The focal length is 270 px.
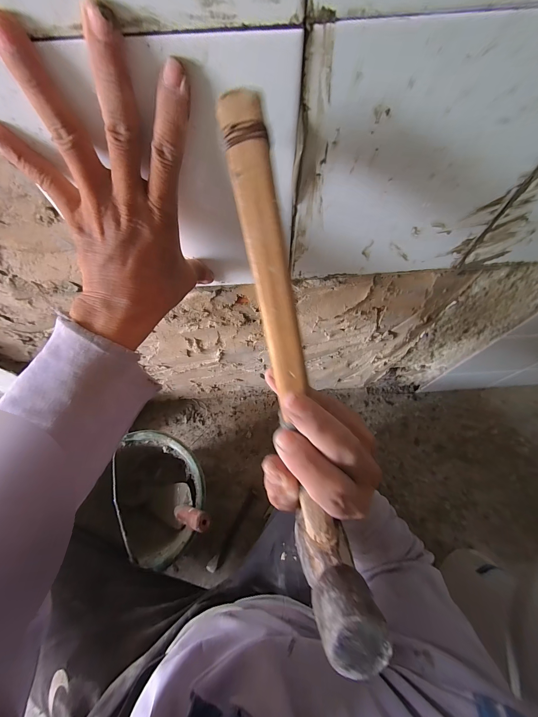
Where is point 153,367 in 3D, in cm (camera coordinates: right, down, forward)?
(-24.0, 2.0, 57.0)

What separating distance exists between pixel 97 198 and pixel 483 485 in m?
0.963

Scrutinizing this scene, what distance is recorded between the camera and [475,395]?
80.5cm

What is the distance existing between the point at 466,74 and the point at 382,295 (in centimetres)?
23.5

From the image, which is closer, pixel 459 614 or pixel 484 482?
pixel 459 614

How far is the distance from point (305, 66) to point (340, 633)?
304mm

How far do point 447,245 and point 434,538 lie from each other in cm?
73.5

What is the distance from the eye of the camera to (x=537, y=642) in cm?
33.6

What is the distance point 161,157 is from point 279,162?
8.4 centimetres

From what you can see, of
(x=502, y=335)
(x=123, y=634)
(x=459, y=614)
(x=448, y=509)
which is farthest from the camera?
(x=448, y=509)

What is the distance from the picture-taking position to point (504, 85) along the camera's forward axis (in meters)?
0.173

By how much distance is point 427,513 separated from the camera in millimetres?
711

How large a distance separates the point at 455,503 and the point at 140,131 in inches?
37.12

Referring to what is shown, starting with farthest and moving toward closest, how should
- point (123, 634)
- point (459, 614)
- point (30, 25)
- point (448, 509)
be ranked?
1. point (448, 509)
2. point (123, 634)
3. point (459, 614)
4. point (30, 25)

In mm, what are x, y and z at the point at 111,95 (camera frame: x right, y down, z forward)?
(-89, -149, 155)

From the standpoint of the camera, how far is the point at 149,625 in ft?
1.345

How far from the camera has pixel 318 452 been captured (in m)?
0.157

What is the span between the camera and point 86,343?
194mm

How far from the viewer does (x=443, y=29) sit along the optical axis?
5.89 inches

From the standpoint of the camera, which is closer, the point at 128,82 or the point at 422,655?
the point at 128,82

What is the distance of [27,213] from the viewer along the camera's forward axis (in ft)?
0.830

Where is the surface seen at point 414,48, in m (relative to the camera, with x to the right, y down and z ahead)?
(0.083, -0.177, 0.156)

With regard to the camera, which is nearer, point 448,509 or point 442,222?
point 442,222
